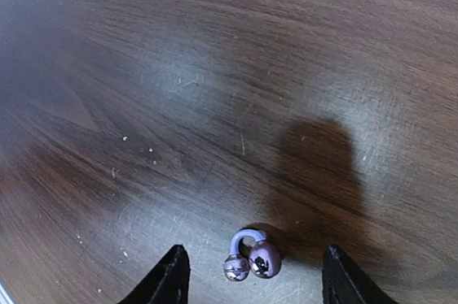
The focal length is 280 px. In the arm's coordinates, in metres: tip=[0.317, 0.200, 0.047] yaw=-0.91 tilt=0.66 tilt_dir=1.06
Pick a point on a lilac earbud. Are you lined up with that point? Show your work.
Lilac earbud: at (264, 262)
Going straight down, the gripper lands at: (276, 239)
Offset right in the image ≈ -0.004 m
Offset up in the image ≈ -0.010 m
Image right, in the arm's axes = (cos(yaw), sin(yaw)) = (cos(-0.91), sin(-0.91)) = (0.614, -0.790)
Image up, in the arm's axes = (-sin(yaw), cos(yaw)) = (0.790, 0.614)
Move = offset right × image right + offset up × image up = -0.004 × (0.614, -0.790) + (-0.010) × (0.790, 0.614) = (-0.010, -0.003) m
Target = tip + move = (0.317, 0.200) + (-0.010, -0.003) = (0.307, 0.197) m
Distance to move = √((-0.010)² + (-0.003)²) = 0.010 m
Lined up (within 0.02 m)? 0.010 < 0.02, so yes
